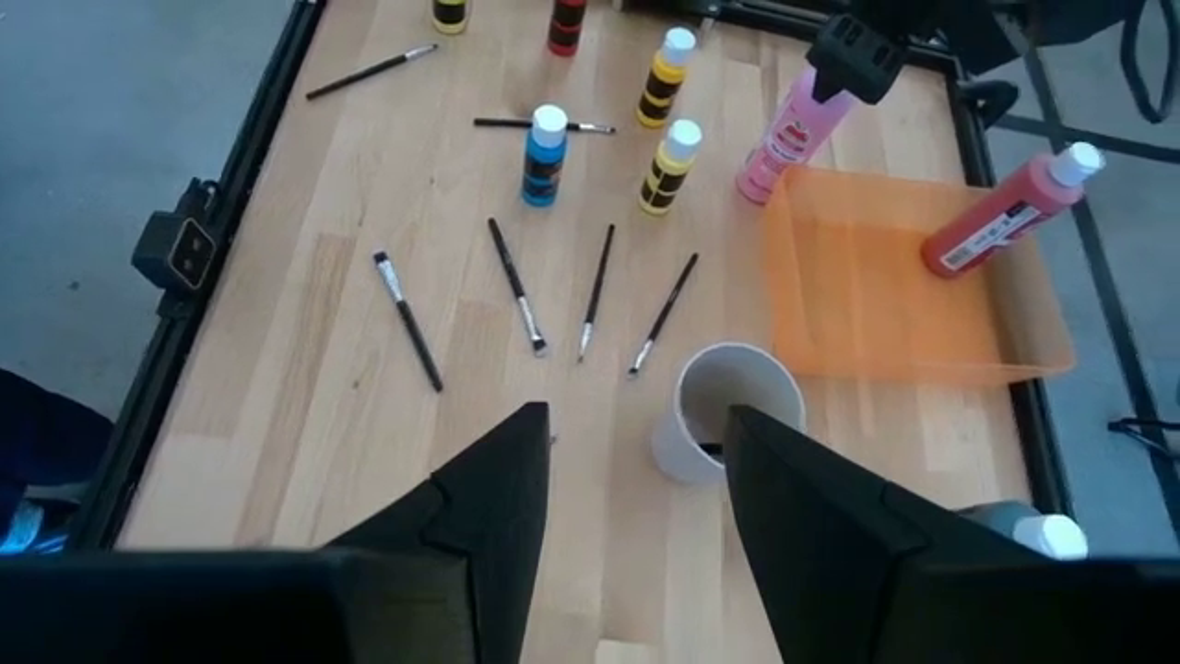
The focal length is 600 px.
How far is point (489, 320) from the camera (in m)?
0.505
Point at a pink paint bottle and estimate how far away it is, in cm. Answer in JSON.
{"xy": [790, 133], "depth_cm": 52.2}
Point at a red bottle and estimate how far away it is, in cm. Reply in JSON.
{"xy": [1005, 213], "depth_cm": 51.9}
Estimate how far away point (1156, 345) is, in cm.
175.4
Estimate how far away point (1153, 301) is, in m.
1.822
